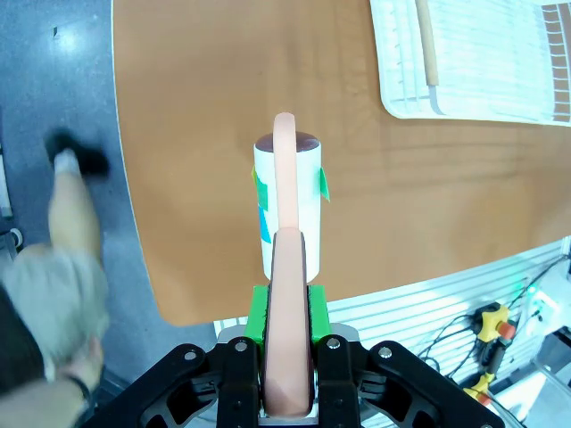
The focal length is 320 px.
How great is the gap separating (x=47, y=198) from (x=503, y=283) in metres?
1.59

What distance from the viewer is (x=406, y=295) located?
61.0 centimetres

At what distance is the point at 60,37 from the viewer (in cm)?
90.6

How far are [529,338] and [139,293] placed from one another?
1.50 meters

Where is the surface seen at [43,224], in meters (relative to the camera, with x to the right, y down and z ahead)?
(-1.016, 0.022, 1.095)

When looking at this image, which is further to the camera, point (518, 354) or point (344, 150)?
point (518, 354)

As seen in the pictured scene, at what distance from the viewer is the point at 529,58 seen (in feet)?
1.45

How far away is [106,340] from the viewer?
1287 millimetres

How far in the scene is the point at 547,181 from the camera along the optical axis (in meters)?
0.52

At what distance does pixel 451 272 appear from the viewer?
0.52 metres

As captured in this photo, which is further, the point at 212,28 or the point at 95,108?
the point at 95,108

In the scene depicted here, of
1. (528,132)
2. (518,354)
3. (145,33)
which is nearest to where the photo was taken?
(145,33)

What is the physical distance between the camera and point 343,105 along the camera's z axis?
1.351 feet

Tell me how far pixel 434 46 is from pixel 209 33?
0.33 meters

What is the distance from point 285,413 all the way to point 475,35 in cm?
58.8

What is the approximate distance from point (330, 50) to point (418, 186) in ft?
0.78

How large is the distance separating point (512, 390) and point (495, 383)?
9.0cm

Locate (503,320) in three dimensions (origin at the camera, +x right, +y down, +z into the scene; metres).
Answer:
(0.538, 0.249, 0.640)

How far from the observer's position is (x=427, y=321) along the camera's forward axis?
641 mm

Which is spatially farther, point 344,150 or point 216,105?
point 344,150

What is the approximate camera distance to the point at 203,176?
0.41 meters

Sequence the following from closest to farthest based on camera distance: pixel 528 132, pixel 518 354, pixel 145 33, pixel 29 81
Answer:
pixel 145 33 < pixel 528 132 < pixel 518 354 < pixel 29 81

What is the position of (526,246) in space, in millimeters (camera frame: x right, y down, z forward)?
(512, 58, 549)
